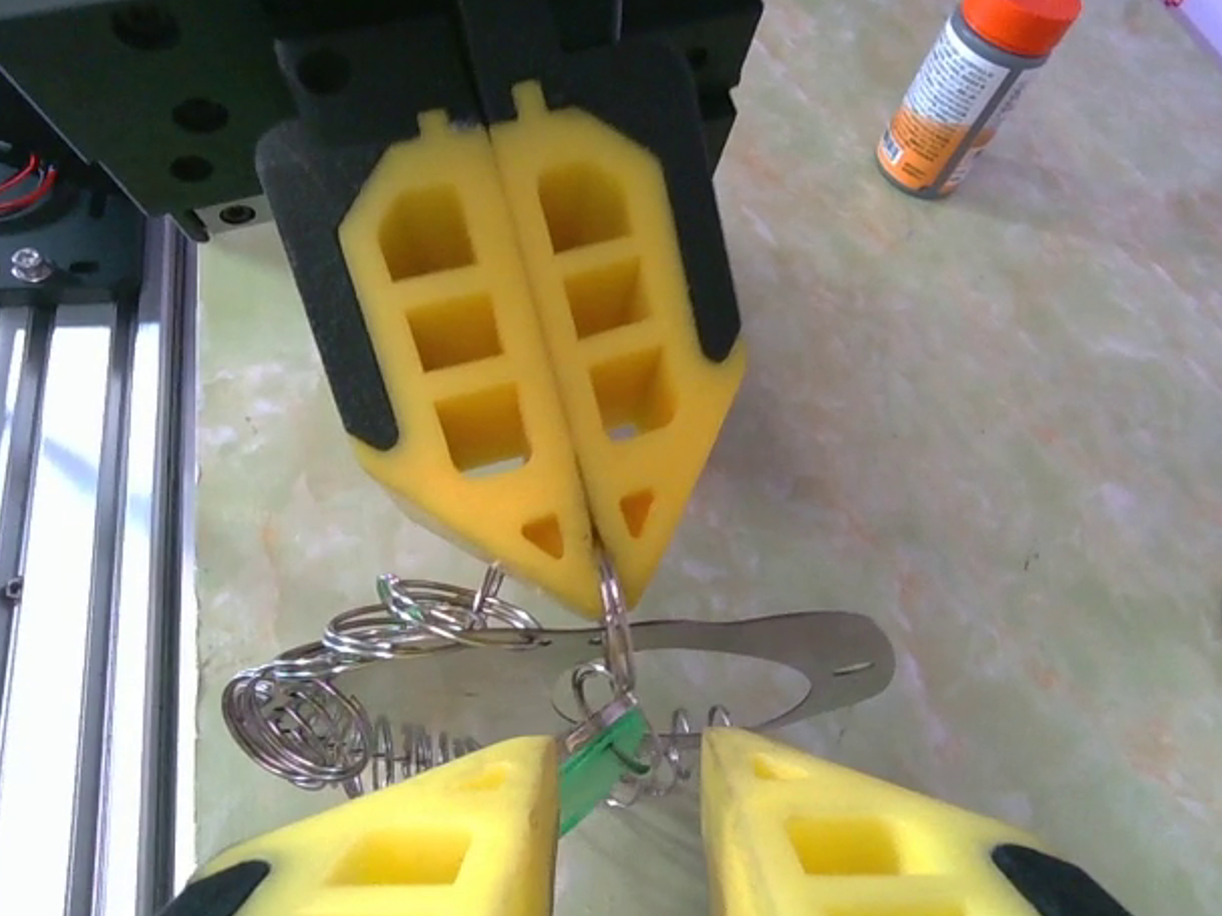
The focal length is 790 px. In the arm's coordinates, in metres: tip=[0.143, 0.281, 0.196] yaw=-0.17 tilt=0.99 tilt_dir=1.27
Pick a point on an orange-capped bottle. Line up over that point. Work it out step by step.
Orange-capped bottle: pixel (1009, 23)
Where the gripper would land: (515, 875)
Error right in the image ≈ 0.200 m
Error up in the image ≈ 0.341 m
Image right, in the arm's axes = (cos(yaw), sin(yaw)) = (cos(-0.17), sin(-0.17)) = (0.986, -0.169)
Image up, in the arm's axes = (-sin(yaw), cos(yaw)) = (0.169, 0.986)
Move = error right × image right + error up × image up = 0.200 × (0.986, -0.169) + 0.341 × (0.169, 0.986) = (0.255, 0.302) m
Goal = tip + move = (0.143, 0.281) + (0.255, 0.302) = (0.398, 0.583) m
Distance to move = √(0.255² + 0.302²) = 0.395 m
Lined up already (within 0.02 m)? 0.395 ≥ 0.02, so no
